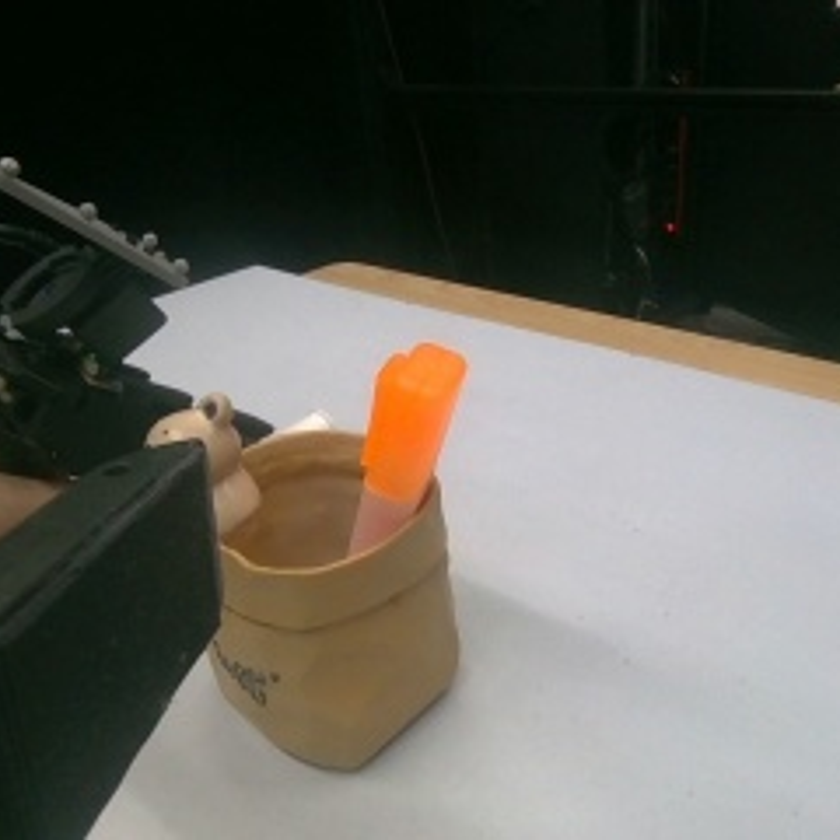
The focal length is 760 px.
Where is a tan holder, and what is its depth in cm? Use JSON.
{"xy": [334, 652], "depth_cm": 20.2}
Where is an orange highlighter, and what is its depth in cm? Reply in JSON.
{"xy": [418, 386], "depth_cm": 18.8}
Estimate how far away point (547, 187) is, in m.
1.549
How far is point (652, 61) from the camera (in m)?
1.992
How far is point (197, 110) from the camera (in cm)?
120.8
